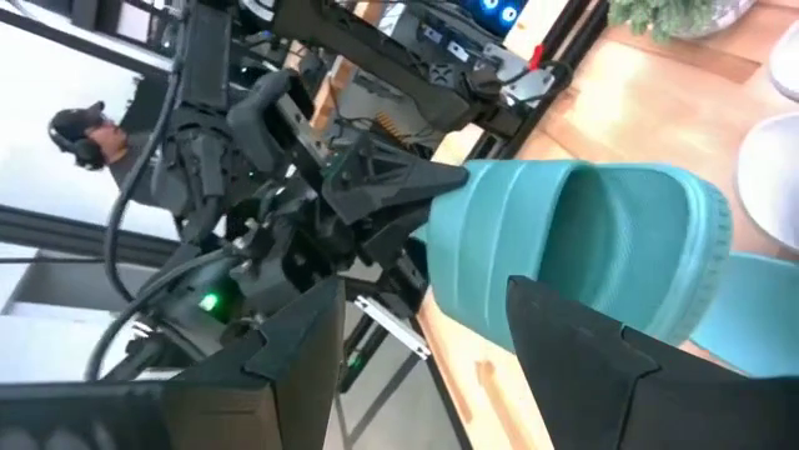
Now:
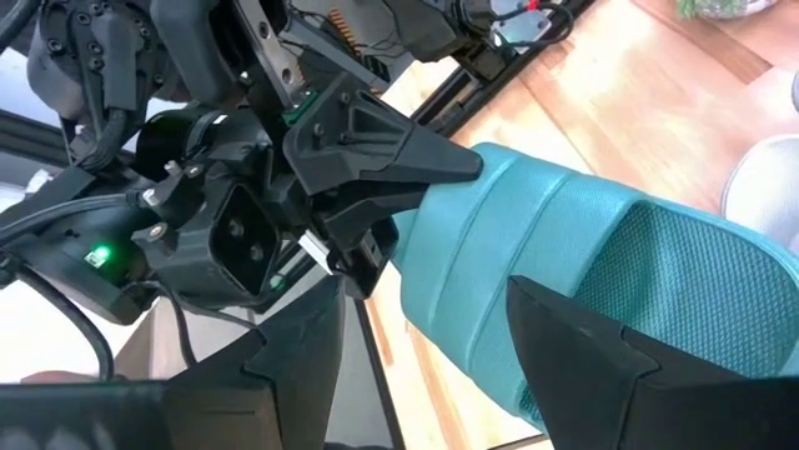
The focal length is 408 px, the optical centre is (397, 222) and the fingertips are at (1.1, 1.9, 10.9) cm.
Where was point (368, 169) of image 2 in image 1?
[386, 196]
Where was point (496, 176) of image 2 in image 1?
[478, 179]
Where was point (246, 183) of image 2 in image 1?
[303, 228]
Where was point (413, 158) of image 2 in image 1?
[416, 180]
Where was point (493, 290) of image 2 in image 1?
[488, 267]
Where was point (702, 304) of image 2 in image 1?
[666, 253]
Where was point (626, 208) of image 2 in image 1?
[567, 172]
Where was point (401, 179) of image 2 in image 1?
[411, 198]
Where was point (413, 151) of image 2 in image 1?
[416, 176]
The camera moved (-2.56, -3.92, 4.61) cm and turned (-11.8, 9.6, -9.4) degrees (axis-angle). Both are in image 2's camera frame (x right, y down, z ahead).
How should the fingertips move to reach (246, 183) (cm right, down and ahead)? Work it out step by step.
Match in image 1: (303, 228)
Lens distortion: small
With the camera's turn undone = (303, 228) rotated by (11.8, -9.6, 9.4) degrees = (232, 118)
Disparity in y = 118 - 183 = -65 px
Pixels from centre = 118 - 222 = -104 px
Depth = (focal length · move down - pixels from centre · move ahead) / disparity = (408 · (-3.92) - (-104) · 4.61) / (-65) = (-1599.36 - (-479.44)) / (-65) = -1119.92 / (-65) = 17.2 cm
Right of the camera = (x - centre x) · depth / focal length = (246 - 397) · 17.2 / 408 = -6.4 cm
Down from the camera = (y - centre y) · depth / focal length = (183 - 222) · 17.2 / 408 = -1.6 cm
Offset = (right, down, depth) - fingertips = (-6.4, -1.6, 17.2) - (1.1, 1.9, 10.9) = (-7.5, -3.5, 6.3) cm
Is that point where the fingertips would close? no
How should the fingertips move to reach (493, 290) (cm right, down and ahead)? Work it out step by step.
Match in image 1: (488, 267)
Lens distortion: small
With the camera's turn undone = (488, 267) rotated by (11.8, -9.6, 9.4) degrees = (417, 191)
Disparity in y = 191 - 290 = -99 px
Pixels from centre = 191 - 222 = -31 px
Depth = (focal length · move down - pixels from centre · move ahead) / disparity = (408 · (-3.92) - (-31) · 4.61) / (-99) = (-1599.36 - (-142.91)) / (-99) = -1456.45 / (-99) = 14.7 cm
Right of the camera = (x - centre x) · depth / focal length = (493 - 397) · 14.7 / 408 = 3.5 cm
Down from the camera = (y - centre y) · depth / focal length = (290 - 222) · 14.7 / 408 = 2.4 cm
Offset = (right, down, depth) - fingertips = (3.5, 2.4, 14.7) - (1.1, 1.9, 10.9) = (2.4, 0.5, 3.8) cm
Is that point where the fingertips would close? no
